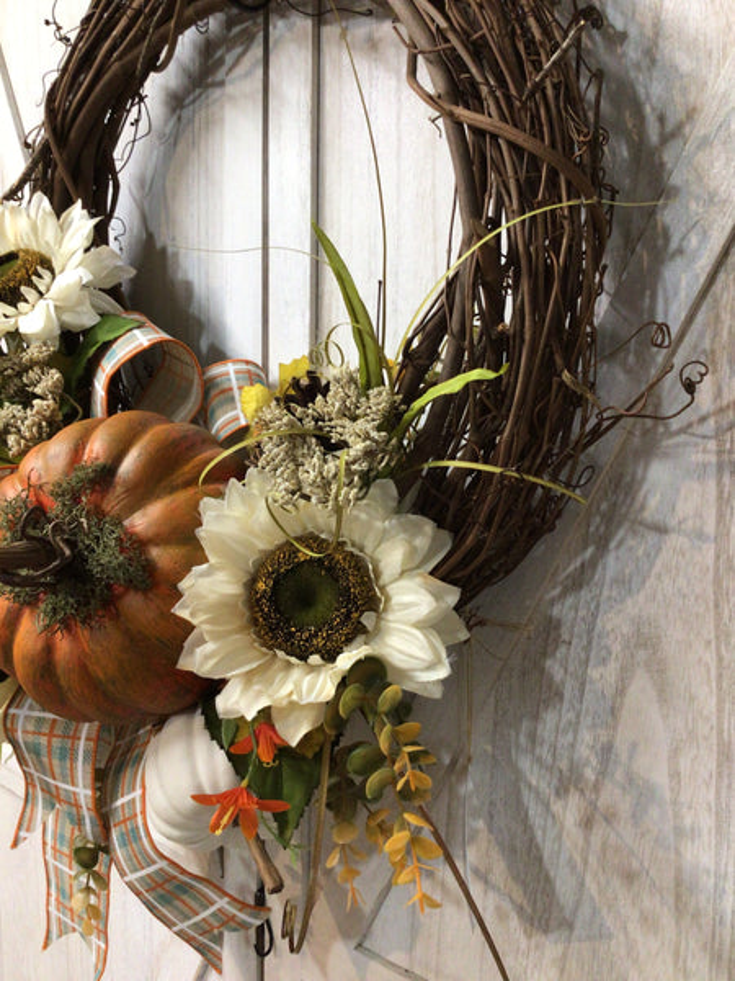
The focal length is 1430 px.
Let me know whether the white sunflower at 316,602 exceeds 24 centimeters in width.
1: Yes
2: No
2
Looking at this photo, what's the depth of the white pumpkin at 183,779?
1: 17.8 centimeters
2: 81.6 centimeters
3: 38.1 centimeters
2
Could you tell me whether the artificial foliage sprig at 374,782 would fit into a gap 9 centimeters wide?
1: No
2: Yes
2
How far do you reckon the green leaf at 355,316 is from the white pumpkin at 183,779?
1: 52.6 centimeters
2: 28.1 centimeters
2
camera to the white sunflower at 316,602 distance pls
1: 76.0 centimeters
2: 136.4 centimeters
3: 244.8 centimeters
1
